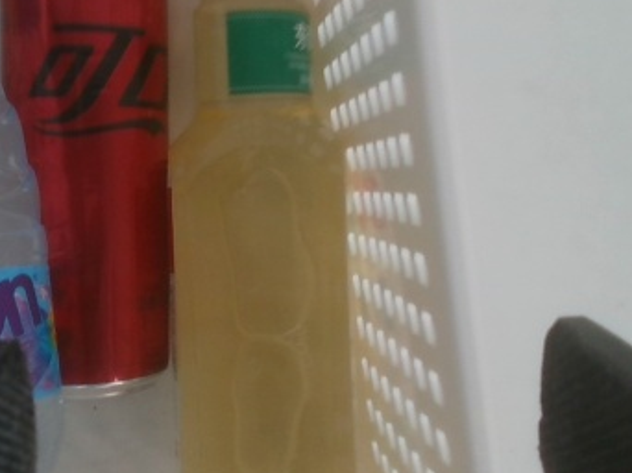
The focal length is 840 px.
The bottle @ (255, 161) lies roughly 14.3 cm from the fingertips.
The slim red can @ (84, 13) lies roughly 17.7 cm from the fingertips.
